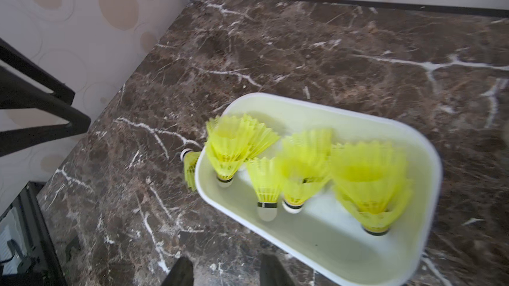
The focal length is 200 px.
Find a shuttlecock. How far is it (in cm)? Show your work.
Pixel: (261, 170)
Opposite edges: (260, 159), (274, 217)
Span in pixels = sqrt((274 - 260)^2 + (217 - 159)^2) = 60 px
Real span ≈ 7.5 cm
Distance = focal length * real span / span in pixels = 200 * 7.5 / 60 = 25.0 cm
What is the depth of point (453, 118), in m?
0.243
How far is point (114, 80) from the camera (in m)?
0.608
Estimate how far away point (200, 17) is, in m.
0.548
